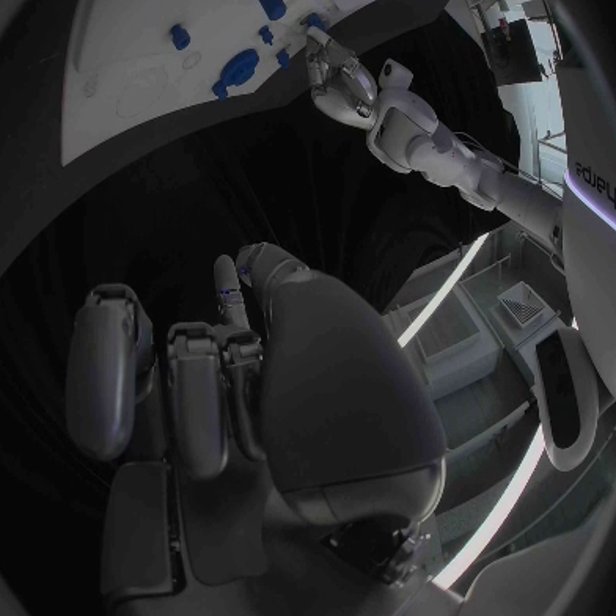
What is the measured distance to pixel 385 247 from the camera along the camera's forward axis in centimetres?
122.0

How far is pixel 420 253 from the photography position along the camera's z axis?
4.393 feet

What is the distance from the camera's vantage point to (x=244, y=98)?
39.5 centimetres

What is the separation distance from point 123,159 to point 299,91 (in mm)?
683

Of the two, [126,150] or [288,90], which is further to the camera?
[288,90]

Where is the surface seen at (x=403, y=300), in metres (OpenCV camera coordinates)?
(1.283, -0.071, 2.724)

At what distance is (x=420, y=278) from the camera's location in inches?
109.59

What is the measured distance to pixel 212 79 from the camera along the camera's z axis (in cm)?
21.4

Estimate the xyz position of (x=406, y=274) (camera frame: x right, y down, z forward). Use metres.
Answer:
(0.686, -0.183, 1.395)

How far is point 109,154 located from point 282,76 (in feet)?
1.403

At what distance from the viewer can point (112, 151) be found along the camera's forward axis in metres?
0.181

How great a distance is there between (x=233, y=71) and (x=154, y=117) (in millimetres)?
121

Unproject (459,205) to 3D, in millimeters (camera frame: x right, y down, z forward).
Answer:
(1078, -559, 1223)

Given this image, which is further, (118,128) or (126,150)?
(126,150)

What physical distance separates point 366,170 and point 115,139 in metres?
1.032

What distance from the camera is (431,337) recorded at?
2186 mm

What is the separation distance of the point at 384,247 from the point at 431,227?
393 mm

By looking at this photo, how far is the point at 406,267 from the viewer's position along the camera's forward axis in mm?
1360

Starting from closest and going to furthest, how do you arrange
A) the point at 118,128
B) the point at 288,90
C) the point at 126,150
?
the point at 118,128, the point at 126,150, the point at 288,90

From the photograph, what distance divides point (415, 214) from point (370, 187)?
383mm

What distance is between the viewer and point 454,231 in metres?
1.321

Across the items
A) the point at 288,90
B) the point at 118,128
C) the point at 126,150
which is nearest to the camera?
the point at 118,128
